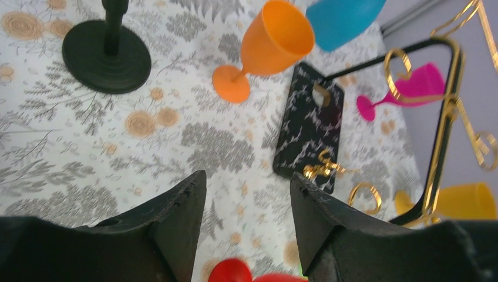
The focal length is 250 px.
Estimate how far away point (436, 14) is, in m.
0.730
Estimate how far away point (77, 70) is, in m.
0.322
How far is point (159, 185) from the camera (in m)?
0.352
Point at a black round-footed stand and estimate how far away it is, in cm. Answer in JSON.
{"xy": [106, 56], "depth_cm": 33.9}
